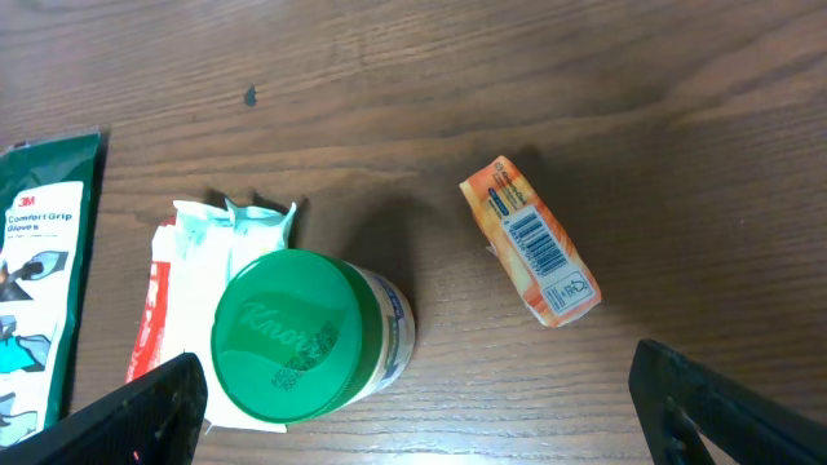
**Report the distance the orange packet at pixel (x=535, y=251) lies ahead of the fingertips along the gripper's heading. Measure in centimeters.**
8.3

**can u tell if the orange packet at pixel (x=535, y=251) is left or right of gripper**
right

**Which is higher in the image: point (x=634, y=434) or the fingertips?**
the fingertips

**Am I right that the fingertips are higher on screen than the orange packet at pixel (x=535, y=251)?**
no

